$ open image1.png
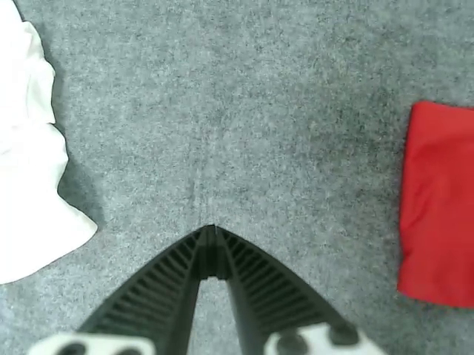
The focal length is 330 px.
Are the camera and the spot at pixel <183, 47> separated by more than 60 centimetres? Nope.
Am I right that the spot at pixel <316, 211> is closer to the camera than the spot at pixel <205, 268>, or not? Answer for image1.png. Nope.
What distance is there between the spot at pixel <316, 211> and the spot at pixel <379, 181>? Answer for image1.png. 5.5 centimetres.
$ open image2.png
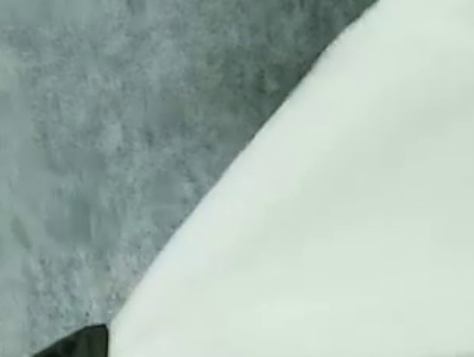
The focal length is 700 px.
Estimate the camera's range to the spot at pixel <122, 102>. 20.6 centimetres.
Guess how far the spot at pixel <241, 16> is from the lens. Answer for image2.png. 20.4 centimetres.
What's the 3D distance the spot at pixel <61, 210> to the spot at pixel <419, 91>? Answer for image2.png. 10.5 centimetres.
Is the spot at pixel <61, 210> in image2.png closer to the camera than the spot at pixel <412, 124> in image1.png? Yep.
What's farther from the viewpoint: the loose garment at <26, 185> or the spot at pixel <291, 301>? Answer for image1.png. The loose garment at <26, 185>.
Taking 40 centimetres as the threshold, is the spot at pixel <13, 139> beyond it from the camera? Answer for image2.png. Nope.
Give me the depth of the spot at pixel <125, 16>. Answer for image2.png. 20.5 centimetres.
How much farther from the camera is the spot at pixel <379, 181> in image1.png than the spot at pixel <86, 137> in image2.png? 5.8 centimetres.
